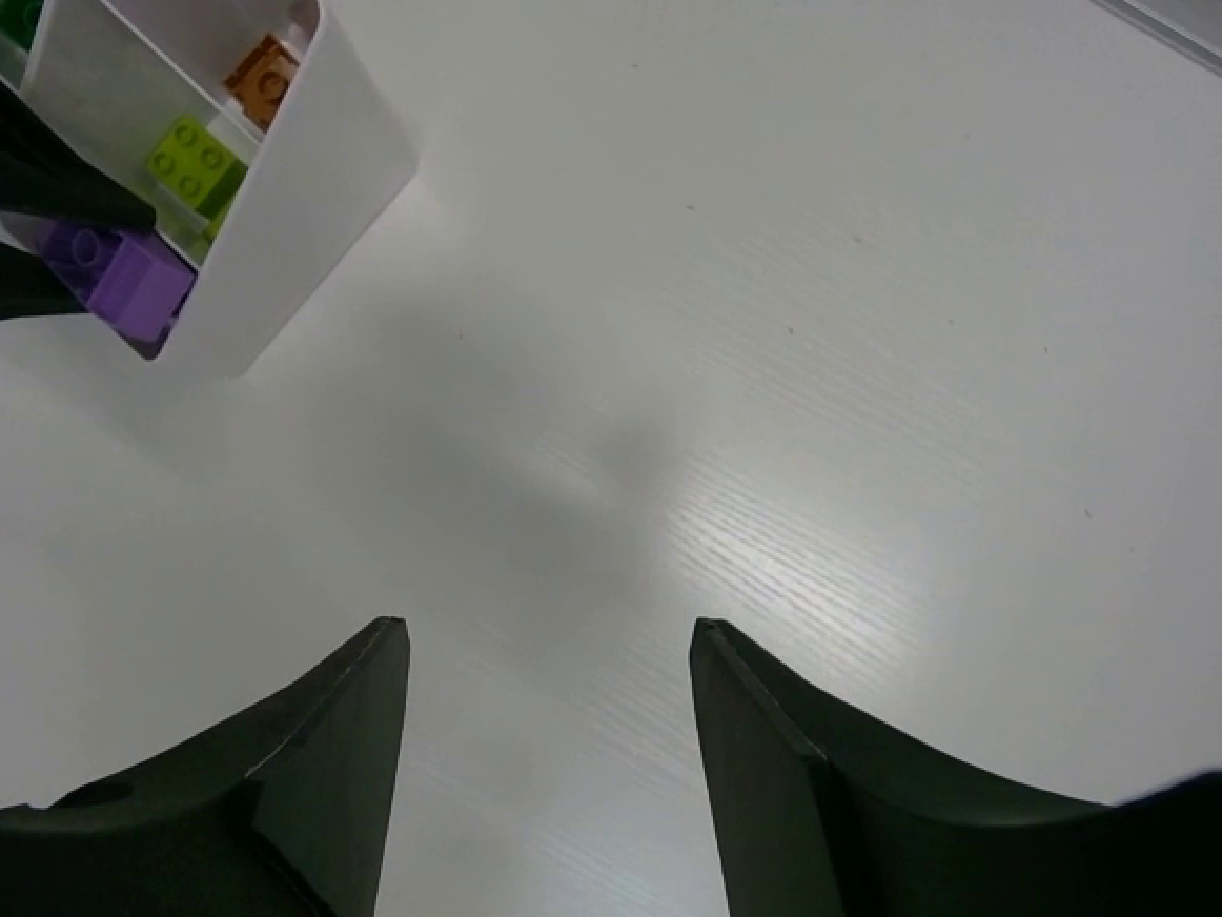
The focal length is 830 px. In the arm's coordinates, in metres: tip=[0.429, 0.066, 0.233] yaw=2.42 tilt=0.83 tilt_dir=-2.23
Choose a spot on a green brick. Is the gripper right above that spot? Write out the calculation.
Green brick: at (192, 162)
Going straight down, the gripper lands at: (591, 546)
Offset right in the picture ≈ -0.180 m
Offset up in the picture ≈ 0.177 m
Picture right, in the arm's axes = (cos(yaw), sin(yaw)) = (cos(2.42), sin(2.42)) = (-0.751, 0.661)
Picture up, in the arm's axes = (-sin(yaw), cos(yaw)) = (-0.661, -0.751)
Move = offset right × picture right + offset up × picture up = -0.180 × (-0.751, 0.661) + 0.177 × (-0.661, -0.751) = (0.018, -0.252) m
Goal = tip + move = (0.429, 0.066) + (0.018, -0.252) = (0.447, -0.186) m
Length of the move = √(0.018² + (-0.252)²) = 0.253 m
Lined up (within 0.02 m)? 0.253 ≥ 0.02, so no
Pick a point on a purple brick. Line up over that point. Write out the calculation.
Purple brick: at (120, 274)
Going straight down, the gripper lands at: (591, 546)
Offset right in the picture ≈ -0.165 m
Offset up in the picture ≈ 0.105 m
Picture right, in the arm's axes = (cos(yaw), sin(yaw)) = (cos(2.42), sin(2.42)) = (-0.751, 0.661)
Picture up, in the arm's axes = (-sin(yaw), cos(yaw)) = (-0.661, -0.751)
Move = offset right × picture right + offset up × picture up = -0.165 × (-0.751, 0.661) + 0.105 × (-0.661, -0.751) = (0.055, -0.188) m
Goal = tip + move = (0.429, 0.066) + (0.055, -0.188) = (0.484, -0.122) m
Length of the move = √(0.055² + (-0.188)²) = 0.196 m
Already lined up (within 0.02 m)? 0.196 ≥ 0.02, so no
